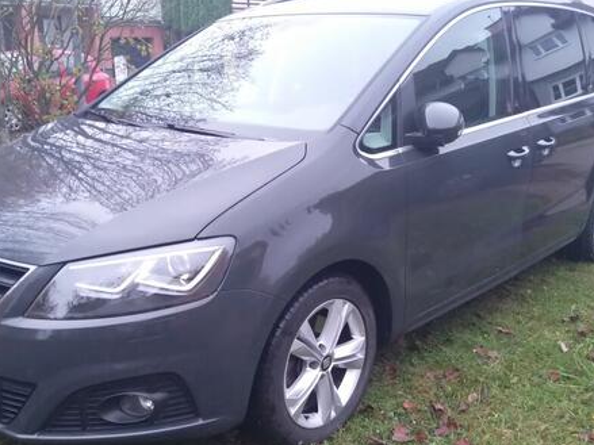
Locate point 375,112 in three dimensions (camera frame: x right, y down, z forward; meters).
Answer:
(0.34, -0.47, 3.26)

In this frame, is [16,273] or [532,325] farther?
[532,325]

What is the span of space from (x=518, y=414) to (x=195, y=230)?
5.99 feet

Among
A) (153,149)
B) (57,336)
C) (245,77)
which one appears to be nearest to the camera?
(57,336)

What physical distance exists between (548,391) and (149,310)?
214 centimetres

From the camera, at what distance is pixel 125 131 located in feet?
11.5

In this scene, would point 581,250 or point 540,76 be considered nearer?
point 540,76

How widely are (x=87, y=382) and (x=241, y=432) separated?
88 cm

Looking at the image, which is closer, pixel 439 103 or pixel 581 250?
pixel 439 103

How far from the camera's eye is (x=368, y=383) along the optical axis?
3550 millimetres

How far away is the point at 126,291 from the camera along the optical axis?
247 cm

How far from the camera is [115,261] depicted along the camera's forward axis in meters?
2.49

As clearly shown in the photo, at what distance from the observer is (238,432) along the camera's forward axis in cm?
319

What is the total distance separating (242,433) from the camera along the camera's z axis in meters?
3.13

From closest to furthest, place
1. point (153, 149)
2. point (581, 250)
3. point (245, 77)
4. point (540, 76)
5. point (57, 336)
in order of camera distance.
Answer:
point (57, 336) < point (153, 149) < point (245, 77) < point (540, 76) < point (581, 250)

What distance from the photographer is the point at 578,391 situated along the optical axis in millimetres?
3624

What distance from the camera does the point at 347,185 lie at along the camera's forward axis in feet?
9.95

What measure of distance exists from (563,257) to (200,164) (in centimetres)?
363

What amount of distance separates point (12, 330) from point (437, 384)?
6.84ft

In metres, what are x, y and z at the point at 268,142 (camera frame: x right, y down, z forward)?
(-0.12, -0.33, 3.15)

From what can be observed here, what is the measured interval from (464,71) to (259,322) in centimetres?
187

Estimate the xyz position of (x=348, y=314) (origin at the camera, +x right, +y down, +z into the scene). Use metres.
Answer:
(0.22, 0.39, 3.15)

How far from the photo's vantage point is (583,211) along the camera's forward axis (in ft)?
16.6
